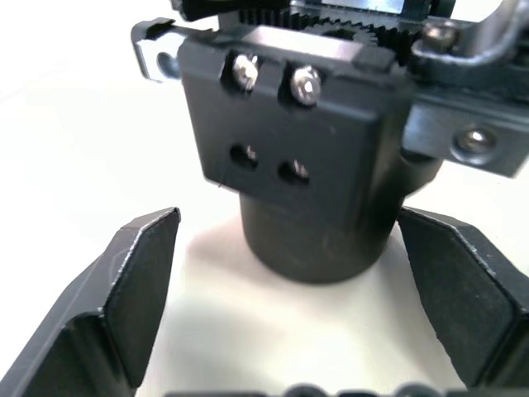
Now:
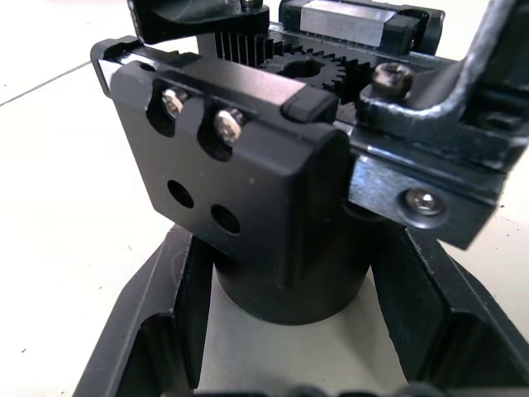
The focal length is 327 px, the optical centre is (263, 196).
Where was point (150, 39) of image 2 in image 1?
[191, 16]
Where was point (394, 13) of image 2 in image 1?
out of view
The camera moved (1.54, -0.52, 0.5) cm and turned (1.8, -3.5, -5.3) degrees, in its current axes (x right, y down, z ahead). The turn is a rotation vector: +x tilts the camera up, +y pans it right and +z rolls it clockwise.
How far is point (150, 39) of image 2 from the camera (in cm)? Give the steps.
In image 1: (191, 16)
Lens distortion: small
Corrected for the turn = (191, 16) rotated by (-1.8, 3.5, 5.3) degrees = (229, 26)
Parallax in x = 229 - 150 = 79 px
Pixels from centre = 229 - 263 = -34 px
Depth = (focal length * move right - pixels from centre * move ahead) / parallax = (327 * 1.54 - (-34) * 0.5) / 79 = (503.58 - (-17)) / 79 = 520.58 / 79 = 6.6 cm
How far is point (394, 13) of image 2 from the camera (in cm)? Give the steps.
In image 1: out of view, so can't triangulate
Estimated depth: about 6.4 cm
